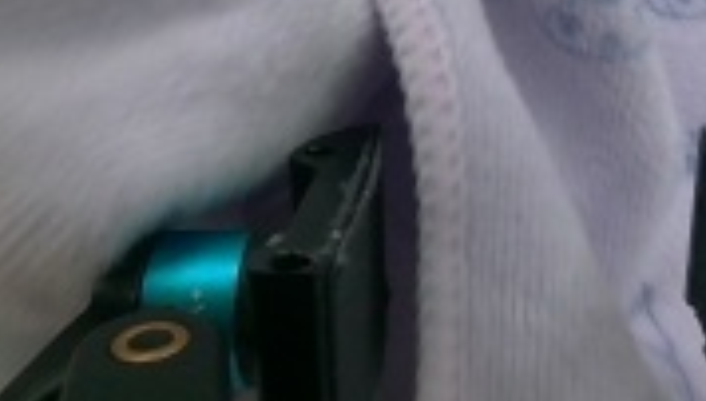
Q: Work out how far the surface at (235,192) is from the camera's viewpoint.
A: roughly 9.4 centimeters
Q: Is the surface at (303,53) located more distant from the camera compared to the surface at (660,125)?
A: no
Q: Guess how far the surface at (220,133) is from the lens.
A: roughly 9.0 centimeters
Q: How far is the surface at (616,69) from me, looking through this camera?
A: roughly 10.8 centimeters
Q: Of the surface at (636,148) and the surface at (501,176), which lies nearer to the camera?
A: the surface at (501,176)
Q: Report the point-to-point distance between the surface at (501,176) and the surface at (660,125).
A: roughly 3.6 centimeters
